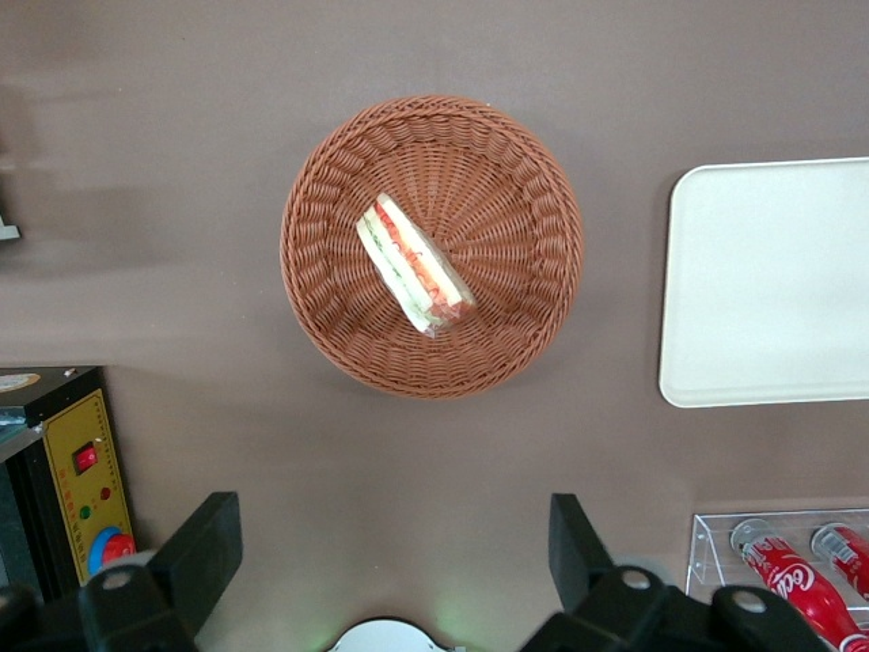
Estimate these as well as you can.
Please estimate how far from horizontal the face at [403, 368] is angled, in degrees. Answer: 56
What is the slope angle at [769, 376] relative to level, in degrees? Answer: 0
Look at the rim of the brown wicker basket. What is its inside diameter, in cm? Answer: 27
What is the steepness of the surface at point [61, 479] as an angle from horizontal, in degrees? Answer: 89
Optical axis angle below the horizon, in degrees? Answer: 75
